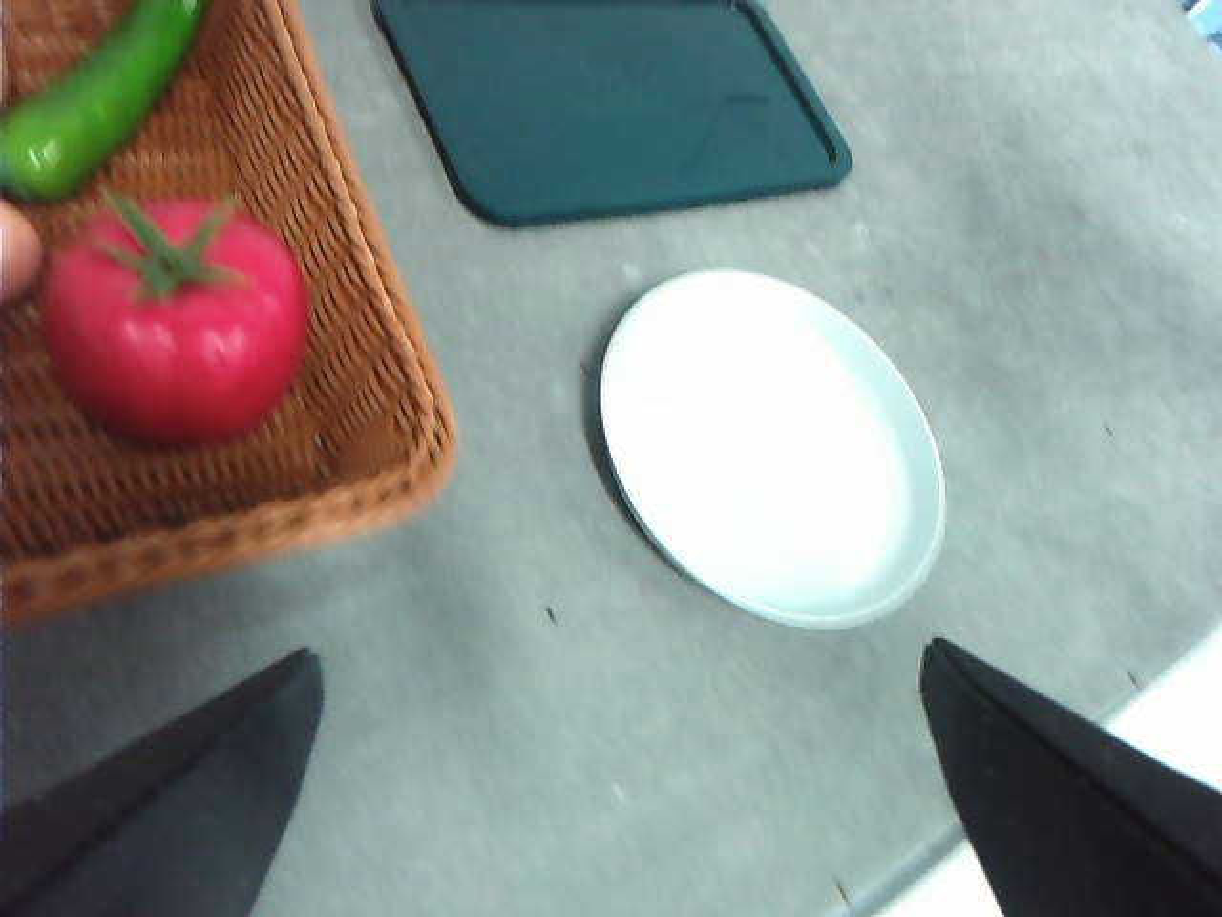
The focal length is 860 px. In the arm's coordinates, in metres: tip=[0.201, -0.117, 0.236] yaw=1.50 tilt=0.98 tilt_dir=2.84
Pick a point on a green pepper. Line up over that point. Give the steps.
Green pepper: pixel (96, 96)
Spot straight below the gripper: (422, 880)
Error right in the picture ≈ -0.164 m
Error up in the picture ≈ 0.255 m
Picture right, in the arm's axes = (cos(yaw), sin(yaw)) = (cos(1.50), sin(1.50)) = (0.071, 0.997)
Picture up, in the arm's axes = (-sin(yaw), cos(yaw)) = (-0.997, 0.071)
Move = error right × picture right + error up × picture up = -0.164 × (0.071, 0.997) + 0.255 × (-0.997, 0.071) = (-0.266, -0.145) m
New position = tip + move = (0.201, -0.117) + (-0.266, -0.145) = (-0.065, -0.262) m
Distance to move = √((-0.266)² + (-0.145)²) = 0.303 m
Already lined up (within 0.02 m)? 0.303 ≥ 0.02, so no
